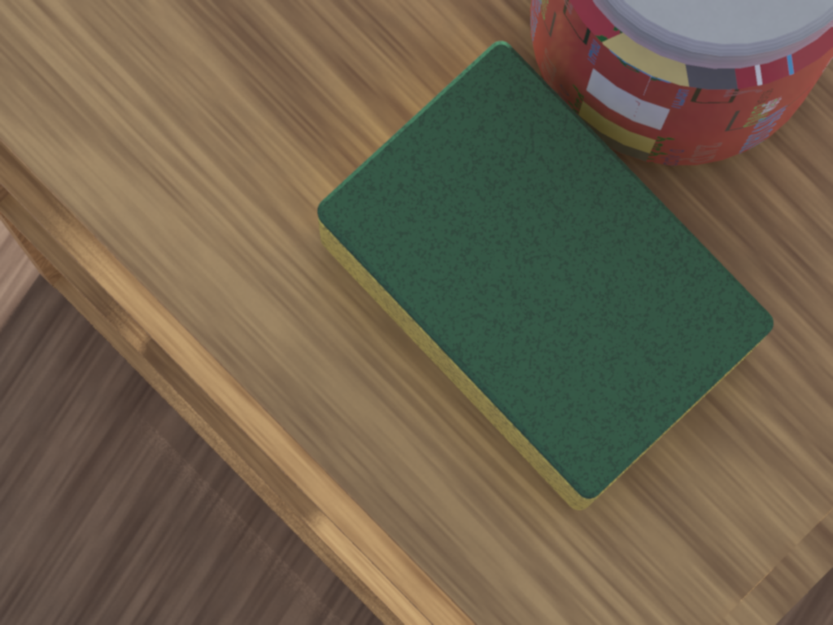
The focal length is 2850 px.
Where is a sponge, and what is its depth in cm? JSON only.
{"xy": [540, 274], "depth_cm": 63.4}
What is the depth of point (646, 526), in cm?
66.5
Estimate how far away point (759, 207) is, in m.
0.68
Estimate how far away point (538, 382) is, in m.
0.63
